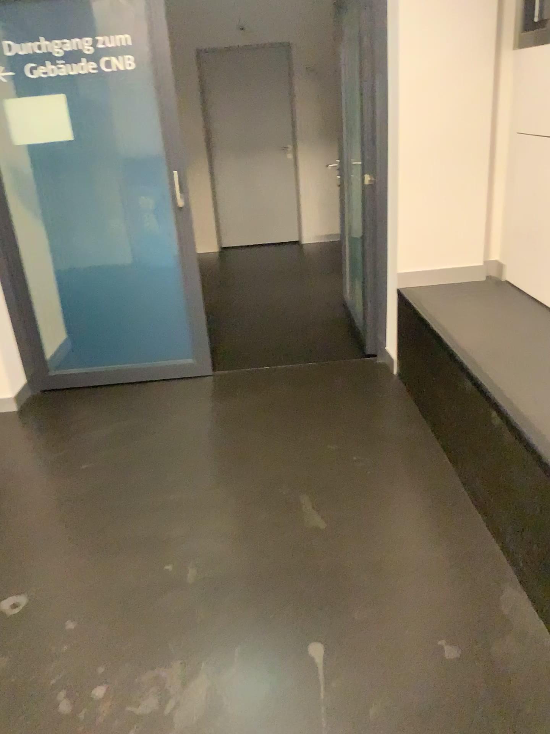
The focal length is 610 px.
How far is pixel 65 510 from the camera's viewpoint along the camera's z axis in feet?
7.86

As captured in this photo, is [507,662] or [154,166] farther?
[154,166]

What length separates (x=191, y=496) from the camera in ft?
7.97

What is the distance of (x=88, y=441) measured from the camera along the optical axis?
9.45ft

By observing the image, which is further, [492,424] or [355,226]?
[355,226]

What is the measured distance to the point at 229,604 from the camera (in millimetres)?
1885

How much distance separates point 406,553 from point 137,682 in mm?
921

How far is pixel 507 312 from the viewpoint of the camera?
8.73 feet

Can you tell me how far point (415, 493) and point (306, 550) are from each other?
0.51 m

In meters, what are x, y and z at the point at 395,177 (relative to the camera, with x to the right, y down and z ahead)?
(0.59, -0.87, 2.94)

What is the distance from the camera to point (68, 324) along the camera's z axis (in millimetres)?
4207

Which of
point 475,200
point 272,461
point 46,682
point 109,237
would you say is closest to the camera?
point 46,682

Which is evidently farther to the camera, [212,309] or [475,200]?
[212,309]

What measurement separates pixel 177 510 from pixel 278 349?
165 cm

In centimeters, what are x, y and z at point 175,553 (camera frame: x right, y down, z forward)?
(-34, 67, 212)

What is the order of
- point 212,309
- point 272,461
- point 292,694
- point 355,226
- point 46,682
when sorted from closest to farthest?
point 292,694, point 46,682, point 272,461, point 355,226, point 212,309

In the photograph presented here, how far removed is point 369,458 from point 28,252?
7.07 ft

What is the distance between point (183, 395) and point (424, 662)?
1.97 metres

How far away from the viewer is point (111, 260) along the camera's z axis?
3271 mm

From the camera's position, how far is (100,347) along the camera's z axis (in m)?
3.90

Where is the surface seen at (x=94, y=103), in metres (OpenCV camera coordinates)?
(-0.87, -1.24, 2.95)

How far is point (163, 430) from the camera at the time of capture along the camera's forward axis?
2938 mm

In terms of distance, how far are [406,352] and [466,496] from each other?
0.93 metres
